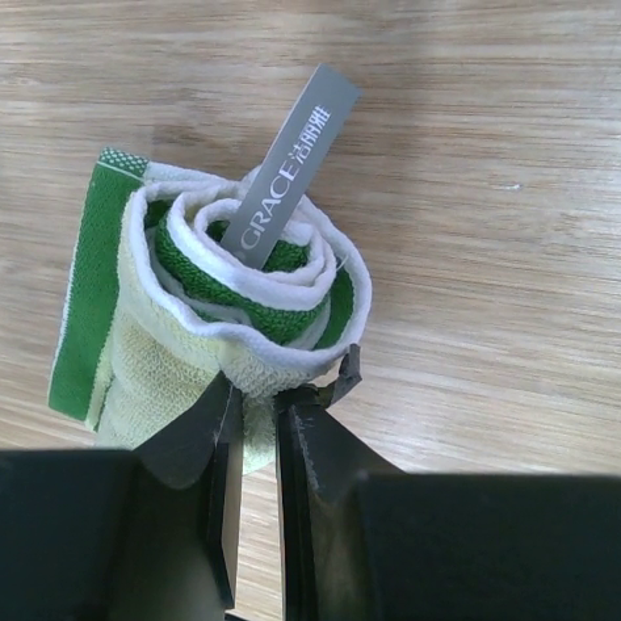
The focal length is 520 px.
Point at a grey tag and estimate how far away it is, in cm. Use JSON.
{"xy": [318, 114], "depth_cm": 12.5}
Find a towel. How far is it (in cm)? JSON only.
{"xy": [164, 311], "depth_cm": 11.7}
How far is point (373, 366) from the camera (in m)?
0.174
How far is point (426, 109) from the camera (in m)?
0.128
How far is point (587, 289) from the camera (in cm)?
13.6
